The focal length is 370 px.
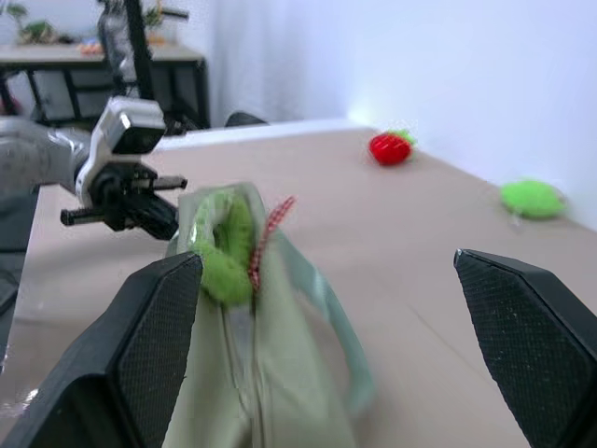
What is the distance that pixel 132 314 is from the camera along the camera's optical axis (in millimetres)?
66

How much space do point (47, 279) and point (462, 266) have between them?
442 millimetres

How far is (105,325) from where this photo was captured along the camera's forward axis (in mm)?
65

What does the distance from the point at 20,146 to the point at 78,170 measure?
0.054 meters

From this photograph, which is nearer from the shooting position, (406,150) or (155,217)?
(155,217)

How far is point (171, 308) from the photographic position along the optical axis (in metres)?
0.079

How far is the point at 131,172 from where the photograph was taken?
0.364m

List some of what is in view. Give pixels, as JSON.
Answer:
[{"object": "keychain", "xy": [224, 246]}]

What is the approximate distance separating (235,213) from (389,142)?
62.6 centimetres

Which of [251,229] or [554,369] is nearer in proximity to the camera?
[554,369]

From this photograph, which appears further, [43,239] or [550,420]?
[43,239]

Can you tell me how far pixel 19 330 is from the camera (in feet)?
1.136

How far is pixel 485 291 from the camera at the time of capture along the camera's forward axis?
0.088m

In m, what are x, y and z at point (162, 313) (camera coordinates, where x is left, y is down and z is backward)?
(0.026, 0.018, -0.074)

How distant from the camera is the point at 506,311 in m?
0.079

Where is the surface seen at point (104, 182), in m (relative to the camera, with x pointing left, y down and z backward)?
(0.183, -0.040, -0.354)

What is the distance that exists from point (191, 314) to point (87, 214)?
311 millimetres

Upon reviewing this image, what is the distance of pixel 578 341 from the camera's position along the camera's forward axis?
61 millimetres
